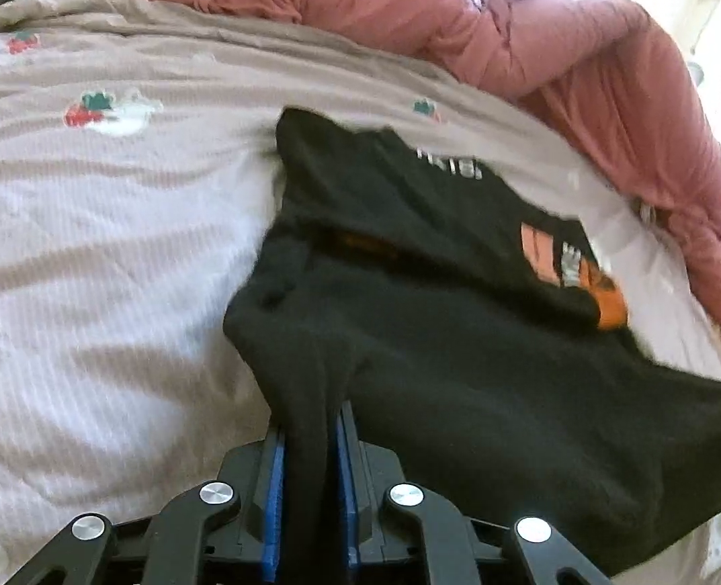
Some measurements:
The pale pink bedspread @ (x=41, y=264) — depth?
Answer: 17.5 centimetres
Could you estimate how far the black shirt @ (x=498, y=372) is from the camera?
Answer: 25.4 centimetres
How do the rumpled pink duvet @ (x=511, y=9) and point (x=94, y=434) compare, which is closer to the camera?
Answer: point (x=94, y=434)
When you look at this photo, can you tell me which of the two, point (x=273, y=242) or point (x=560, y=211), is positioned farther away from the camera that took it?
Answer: point (x=560, y=211)
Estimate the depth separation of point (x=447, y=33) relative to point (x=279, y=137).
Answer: 24.7 centimetres
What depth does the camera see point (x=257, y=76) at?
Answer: 44.6 centimetres
